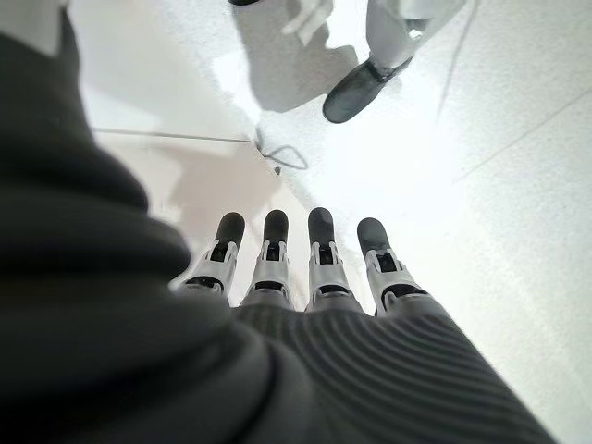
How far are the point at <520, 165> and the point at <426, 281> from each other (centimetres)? Estimated: 26.8 cm.
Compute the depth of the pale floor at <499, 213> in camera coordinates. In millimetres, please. I'd estimate 509 mm.
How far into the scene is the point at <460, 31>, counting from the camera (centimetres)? About 45.5 cm.
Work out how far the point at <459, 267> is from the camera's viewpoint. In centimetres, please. Maybe 54.3 cm.
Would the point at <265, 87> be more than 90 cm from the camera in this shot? nope
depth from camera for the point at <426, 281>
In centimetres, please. Approximately 56.1 cm.
